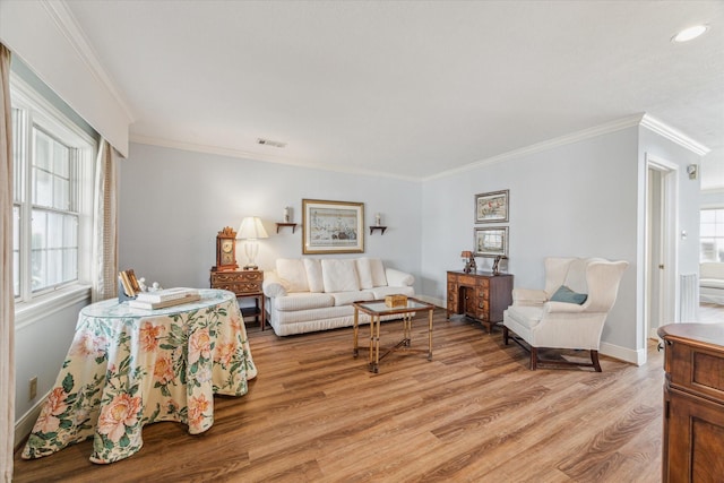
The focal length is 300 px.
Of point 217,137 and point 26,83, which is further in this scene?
point 217,137

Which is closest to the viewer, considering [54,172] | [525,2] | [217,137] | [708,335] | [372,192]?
[708,335]

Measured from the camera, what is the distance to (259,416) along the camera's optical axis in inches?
81.6

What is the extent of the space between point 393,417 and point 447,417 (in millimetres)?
379

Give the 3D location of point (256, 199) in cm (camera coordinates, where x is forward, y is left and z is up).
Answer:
(443, 158, 63)

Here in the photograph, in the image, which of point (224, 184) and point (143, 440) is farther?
point (224, 184)

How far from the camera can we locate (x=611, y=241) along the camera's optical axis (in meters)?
3.16

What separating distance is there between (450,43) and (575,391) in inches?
111

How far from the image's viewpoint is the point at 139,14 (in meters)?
1.67

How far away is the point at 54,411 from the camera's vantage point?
1.70m

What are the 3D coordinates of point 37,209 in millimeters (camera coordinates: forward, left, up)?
(2119, 2320, 227)

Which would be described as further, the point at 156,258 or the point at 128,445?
the point at 156,258

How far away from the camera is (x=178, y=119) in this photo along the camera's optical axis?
10.3 feet

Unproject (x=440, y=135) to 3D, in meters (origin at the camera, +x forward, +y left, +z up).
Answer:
(3.56, -0.95, 1.28)

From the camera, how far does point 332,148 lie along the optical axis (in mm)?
4105

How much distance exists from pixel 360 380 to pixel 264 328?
1.94 meters

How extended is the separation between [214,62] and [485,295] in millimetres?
3849

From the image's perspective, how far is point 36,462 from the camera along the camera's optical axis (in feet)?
5.29

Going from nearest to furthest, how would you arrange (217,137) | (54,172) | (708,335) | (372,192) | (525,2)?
(708,335) < (525,2) < (54,172) < (217,137) < (372,192)

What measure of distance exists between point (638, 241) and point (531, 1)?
8.75ft

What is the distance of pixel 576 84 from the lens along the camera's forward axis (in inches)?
93.5

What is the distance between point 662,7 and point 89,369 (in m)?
3.85

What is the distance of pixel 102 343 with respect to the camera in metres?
1.80
